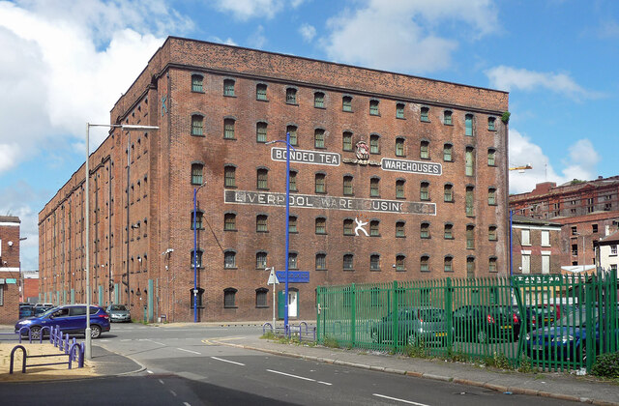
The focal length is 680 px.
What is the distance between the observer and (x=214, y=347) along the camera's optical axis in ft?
92.8

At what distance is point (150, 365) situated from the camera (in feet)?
69.1

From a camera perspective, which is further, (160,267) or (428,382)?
(160,267)

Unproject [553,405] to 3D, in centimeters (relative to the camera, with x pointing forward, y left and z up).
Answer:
(1331, -476, -395)

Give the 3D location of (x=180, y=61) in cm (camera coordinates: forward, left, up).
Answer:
(5162, 977, 1072)

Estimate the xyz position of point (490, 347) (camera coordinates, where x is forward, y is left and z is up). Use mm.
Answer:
(18625, -4949, -3946)

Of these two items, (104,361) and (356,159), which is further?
(356,159)

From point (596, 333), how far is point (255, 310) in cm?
3859

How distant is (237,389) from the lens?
15.4 meters

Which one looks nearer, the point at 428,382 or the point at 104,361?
the point at 428,382

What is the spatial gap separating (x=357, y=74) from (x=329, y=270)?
17.0 m

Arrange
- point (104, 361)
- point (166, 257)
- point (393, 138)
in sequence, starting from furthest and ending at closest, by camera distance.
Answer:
point (393, 138) → point (166, 257) → point (104, 361)

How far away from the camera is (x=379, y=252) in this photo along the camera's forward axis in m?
59.0

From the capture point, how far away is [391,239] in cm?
5966

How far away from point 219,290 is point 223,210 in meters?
6.14

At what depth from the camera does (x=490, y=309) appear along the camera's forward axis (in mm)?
18516

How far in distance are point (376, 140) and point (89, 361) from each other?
41593 millimetres

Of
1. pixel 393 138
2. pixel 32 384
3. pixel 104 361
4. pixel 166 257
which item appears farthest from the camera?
pixel 393 138

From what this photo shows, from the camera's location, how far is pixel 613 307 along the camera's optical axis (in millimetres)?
16516

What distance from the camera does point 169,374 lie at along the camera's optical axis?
18609 millimetres

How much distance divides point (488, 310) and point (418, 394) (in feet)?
16.0

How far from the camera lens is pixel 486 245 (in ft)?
211

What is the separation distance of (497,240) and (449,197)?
6808mm
